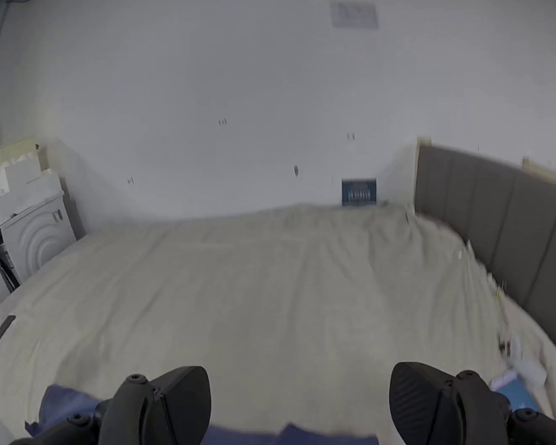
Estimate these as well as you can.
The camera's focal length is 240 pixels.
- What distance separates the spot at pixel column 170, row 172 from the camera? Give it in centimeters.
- 123.5 centimeters from the camera.
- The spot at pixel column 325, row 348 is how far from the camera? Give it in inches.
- I'd say 15.0 inches.
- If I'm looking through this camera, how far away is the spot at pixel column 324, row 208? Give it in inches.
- Its depth is about 43.8 inches.
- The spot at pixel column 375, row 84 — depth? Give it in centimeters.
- Estimated at 96.1 centimeters.
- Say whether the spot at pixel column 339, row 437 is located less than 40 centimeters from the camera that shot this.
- yes
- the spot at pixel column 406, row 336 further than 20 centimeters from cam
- yes
